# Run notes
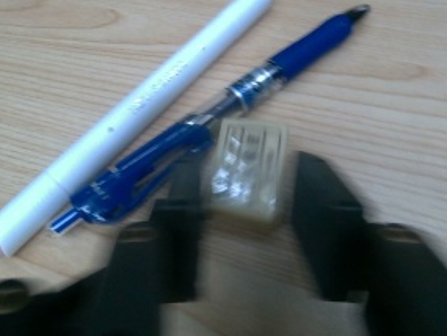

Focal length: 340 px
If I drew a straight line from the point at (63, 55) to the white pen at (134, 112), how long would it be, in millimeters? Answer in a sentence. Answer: The real-world distance between the point at (63, 55) and the white pen at (134, 112) is approximately 54 millimetres.
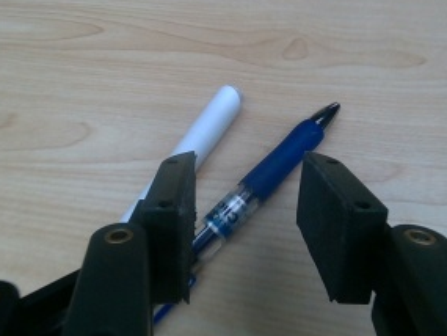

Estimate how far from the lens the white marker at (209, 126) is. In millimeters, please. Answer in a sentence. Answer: The distance between the lens and the white marker at (209, 126) is 140 millimetres.
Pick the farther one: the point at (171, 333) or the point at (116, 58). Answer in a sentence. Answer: Out of the point at (171, 333) and the point at (116, 58), the one further from the camera is the point at (116, 58).
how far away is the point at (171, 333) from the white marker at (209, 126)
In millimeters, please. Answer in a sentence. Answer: In the real scene, the white marker at (209, 126) and the point at (171, 333) are separated by 79 millimetres, point to point.
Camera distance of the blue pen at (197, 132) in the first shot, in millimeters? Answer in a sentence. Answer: From the look of it, the blue pen at (197, 132) in the first shot is 120 millimetres from the camera.
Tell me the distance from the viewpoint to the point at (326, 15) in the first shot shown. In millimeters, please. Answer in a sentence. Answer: The estimated depth of the point at (326, 15) in the first shot shown from the camera is 152 millimetres.
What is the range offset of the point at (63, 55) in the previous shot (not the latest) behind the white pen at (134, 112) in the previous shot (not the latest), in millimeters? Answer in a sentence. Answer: The extra depth of the point at (63, 55) in the previous shot (not the latest) over the white pen at (134, 112) in the previous shot (not the latest) is 24 millimetres.
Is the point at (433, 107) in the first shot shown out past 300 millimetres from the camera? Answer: nope
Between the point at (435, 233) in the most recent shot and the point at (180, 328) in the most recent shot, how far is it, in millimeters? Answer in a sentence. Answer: The direct distance between the point at (180, 328) in the most recent shot and the point at (435, 233) in the most recent shot works out to 86 millimetres.
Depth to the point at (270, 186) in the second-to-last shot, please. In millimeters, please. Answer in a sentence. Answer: The depth of the point at (270, 186) in the second-to-last shot is 93 millimetres.
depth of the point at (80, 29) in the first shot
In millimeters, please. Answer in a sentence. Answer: Looking through the camera, the point at (80, 29) in the first shot is about 154 millimetres away.
